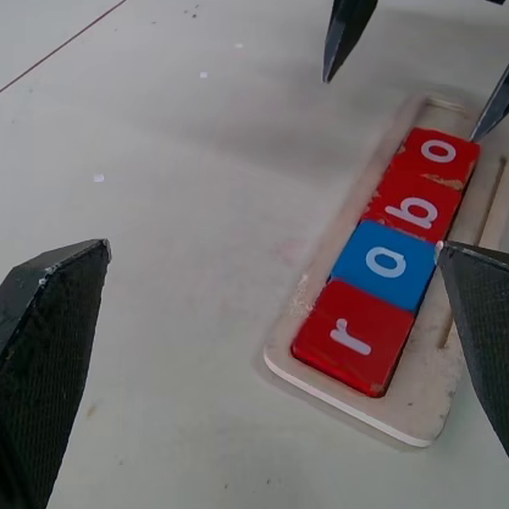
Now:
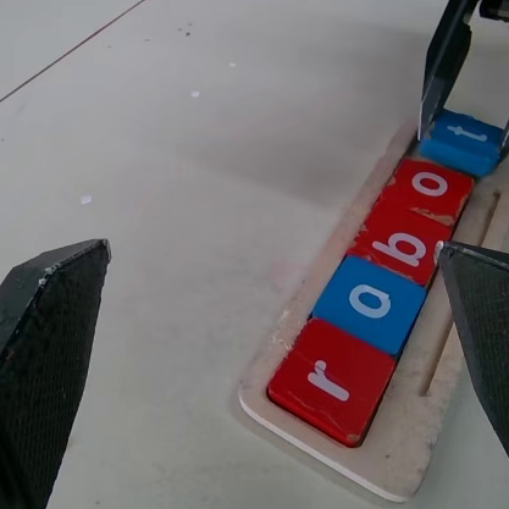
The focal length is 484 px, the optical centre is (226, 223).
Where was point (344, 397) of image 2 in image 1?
[366, 351]
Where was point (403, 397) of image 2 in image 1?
[422, 350]
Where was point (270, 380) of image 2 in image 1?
[294, 338]
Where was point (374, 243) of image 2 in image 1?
[387, 208]
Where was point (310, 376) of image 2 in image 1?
[332, 333]
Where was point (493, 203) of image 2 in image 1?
[500, 168]
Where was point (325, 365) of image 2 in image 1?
[346, 323]
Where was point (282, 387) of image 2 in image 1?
[306, 344]
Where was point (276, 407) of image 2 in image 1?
[300, 363]
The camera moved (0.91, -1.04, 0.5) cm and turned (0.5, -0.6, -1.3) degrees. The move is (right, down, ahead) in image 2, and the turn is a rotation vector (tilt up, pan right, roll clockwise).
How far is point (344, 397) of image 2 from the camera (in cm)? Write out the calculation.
Match in image 1: (366, 351)
Lens distortion: small
Corrected for the turn = (366, 351) rotated by (-0.5, 0.6, 1.3) degrees = (369, 359)
Disparity in y = 359 - 397 = -38 px
Pixels from centre = 359 - 223 = 136 px
Depth = (focal length × move down - pixels from centre × move ahead) / disparity = (484 × (-1.04) - 136 × 0.5) / (-38) = (-503.36 - 68) / (-38) = -571.36 / (-38) = 15.0 cm
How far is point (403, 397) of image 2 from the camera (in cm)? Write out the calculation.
Match in image 1: (422, 350)
Lens distortion: small
Corrected for the turn = (422, 350) rotated by (-0.5, 0.6, 1.3) degrees = (425, 360)
Disparity in y = 360 - 397 = -37 px
Pixels from centre = 360 - 223 = 137 px
Depth = (focal length × move down - pixels from centre × move ahead) / disparity = (484 × (-1.04) - 137 × 0.5) / (-37) = (-503.36 - 68.5) / (-37) = -571.86 / (-37) = 15.5 cm
